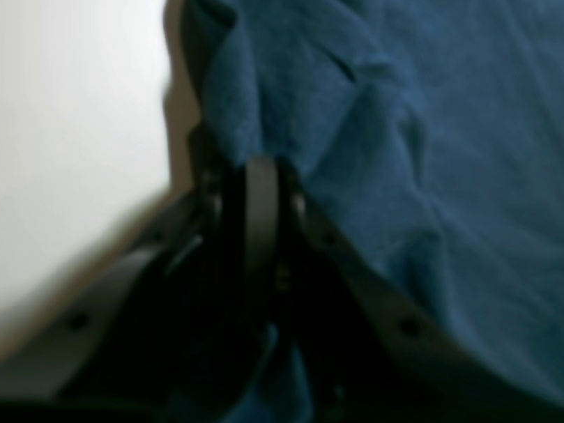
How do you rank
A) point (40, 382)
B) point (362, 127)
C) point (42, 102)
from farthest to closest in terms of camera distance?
point (362, 127) > point (42, 102) > point (40, 382)

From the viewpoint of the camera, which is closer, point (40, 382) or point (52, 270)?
point (40, 382)

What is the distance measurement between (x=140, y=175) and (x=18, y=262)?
0.041 meters

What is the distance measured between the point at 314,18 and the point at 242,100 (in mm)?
44

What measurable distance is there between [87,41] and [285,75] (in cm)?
6.2

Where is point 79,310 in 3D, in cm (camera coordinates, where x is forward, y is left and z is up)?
(6.4, 3.6, -1.8)

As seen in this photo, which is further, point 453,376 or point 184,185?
point 184,185

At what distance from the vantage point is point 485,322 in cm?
19.8

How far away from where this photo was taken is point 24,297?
97 mm

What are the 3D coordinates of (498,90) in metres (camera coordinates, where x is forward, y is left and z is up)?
(0.203, -0.109, 0.062)

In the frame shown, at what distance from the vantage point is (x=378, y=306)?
7.1 cm

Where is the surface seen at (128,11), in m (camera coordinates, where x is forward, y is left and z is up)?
(0.105, 0.045, 0.059)

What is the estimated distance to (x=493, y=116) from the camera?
20.3cm

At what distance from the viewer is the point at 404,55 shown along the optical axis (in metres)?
0.165

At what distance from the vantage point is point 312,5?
0.130 metres

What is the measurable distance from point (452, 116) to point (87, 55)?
0.523ft

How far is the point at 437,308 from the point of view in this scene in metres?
0.164

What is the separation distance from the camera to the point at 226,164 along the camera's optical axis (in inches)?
4.31

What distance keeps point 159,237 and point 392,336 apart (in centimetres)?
5.3

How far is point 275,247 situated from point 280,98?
0.054 m

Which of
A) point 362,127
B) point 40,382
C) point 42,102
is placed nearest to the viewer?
point 40,382

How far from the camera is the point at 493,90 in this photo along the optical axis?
0.661ft
